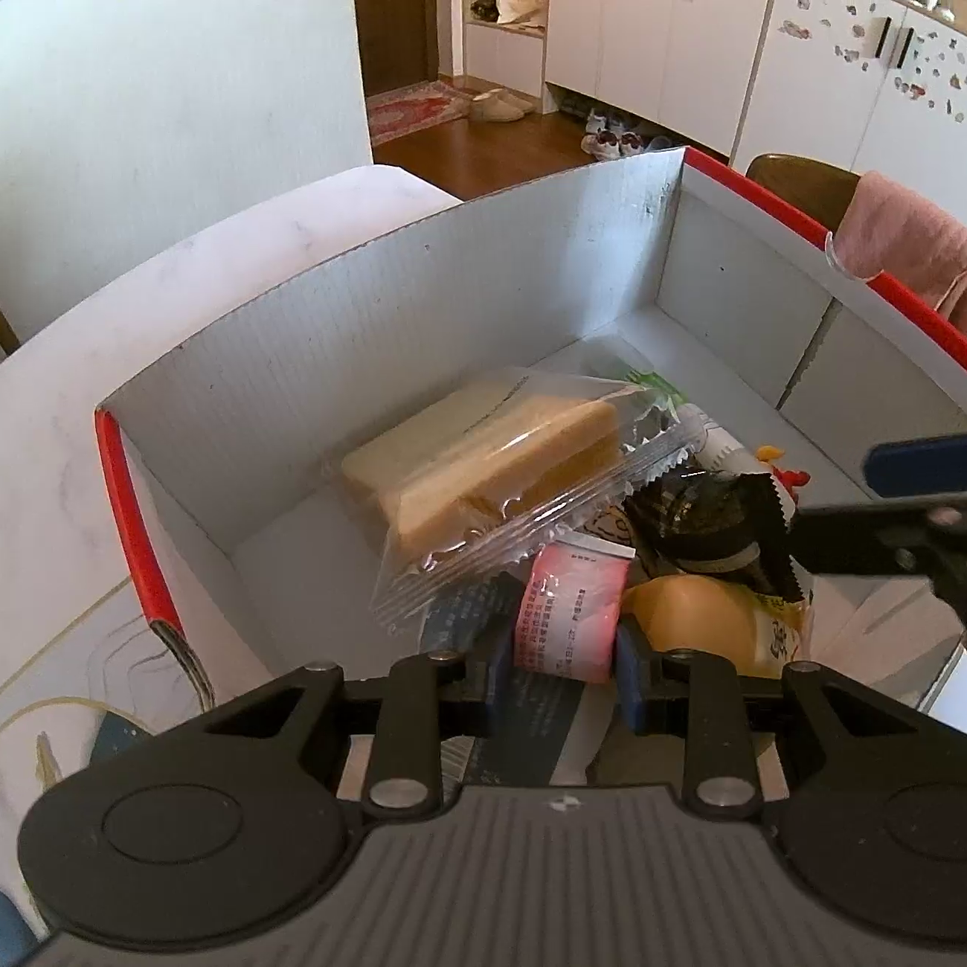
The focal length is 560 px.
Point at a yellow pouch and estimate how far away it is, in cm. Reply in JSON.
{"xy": [707, 633], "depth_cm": 15.1}
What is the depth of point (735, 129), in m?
1.489
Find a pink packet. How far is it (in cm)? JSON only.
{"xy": [569, 621], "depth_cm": 14.4}
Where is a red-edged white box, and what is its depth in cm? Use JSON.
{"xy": [450, 268], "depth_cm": 20.0}
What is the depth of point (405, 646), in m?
0.204
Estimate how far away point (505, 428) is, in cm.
17.1
